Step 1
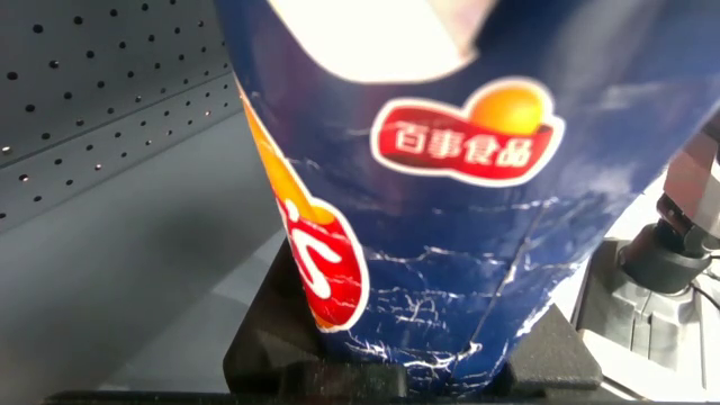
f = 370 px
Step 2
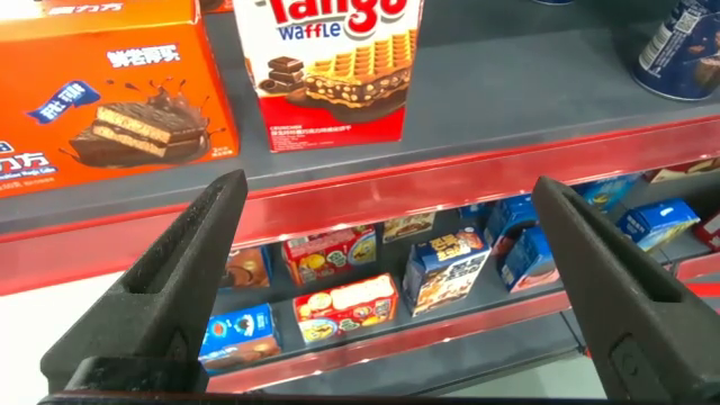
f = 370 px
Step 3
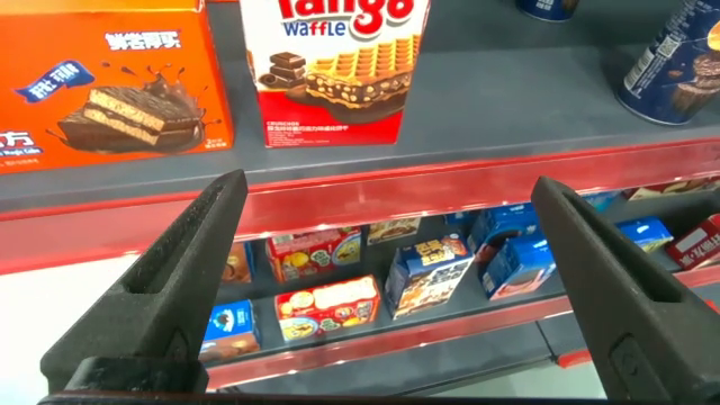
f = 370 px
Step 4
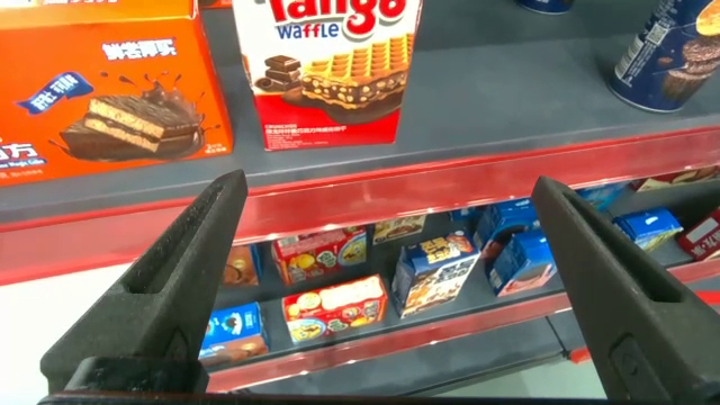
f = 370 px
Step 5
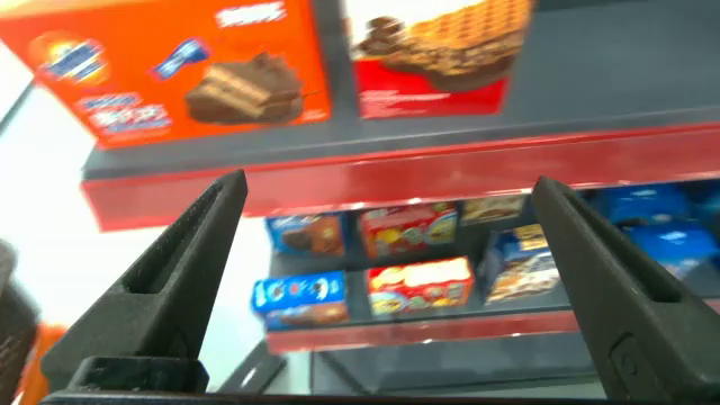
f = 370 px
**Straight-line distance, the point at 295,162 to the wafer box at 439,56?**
110 millimeters

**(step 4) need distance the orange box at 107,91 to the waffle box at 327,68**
119 millimeters

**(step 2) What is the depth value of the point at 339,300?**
514 millimeters

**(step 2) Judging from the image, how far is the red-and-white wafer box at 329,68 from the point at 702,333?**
195 millimeters

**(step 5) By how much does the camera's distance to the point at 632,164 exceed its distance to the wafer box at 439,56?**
34 millimeters

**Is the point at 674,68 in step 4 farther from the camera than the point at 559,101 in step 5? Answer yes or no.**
yes

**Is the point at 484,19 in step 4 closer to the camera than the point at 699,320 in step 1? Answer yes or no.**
yes

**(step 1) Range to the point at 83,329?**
254 millimeters

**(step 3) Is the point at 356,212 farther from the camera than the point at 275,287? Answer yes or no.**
no

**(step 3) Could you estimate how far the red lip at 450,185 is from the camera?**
277 millimeters

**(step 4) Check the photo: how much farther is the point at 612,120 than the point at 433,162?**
48 millimeters

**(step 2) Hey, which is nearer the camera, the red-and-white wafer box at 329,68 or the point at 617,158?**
the red-and-white wafer box at 329,68

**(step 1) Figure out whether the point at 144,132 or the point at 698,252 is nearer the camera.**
the point at 144,132

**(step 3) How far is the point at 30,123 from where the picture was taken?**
203 millimeters

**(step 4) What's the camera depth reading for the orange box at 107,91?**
196 millimeters

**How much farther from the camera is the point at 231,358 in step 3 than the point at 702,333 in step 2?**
443 millimeters

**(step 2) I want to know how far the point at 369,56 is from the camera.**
211 millimeters

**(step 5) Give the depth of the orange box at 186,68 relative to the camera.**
216 millimeters

